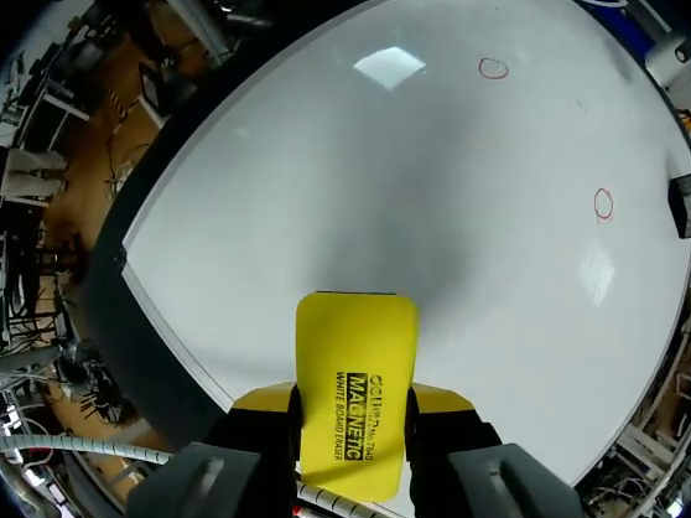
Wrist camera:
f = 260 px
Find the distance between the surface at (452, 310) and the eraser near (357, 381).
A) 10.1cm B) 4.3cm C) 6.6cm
A)
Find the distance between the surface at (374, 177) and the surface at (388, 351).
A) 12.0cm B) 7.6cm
A)
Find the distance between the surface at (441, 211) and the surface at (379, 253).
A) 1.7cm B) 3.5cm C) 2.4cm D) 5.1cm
D)
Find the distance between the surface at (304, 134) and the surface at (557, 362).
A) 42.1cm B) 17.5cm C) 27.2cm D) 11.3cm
C)
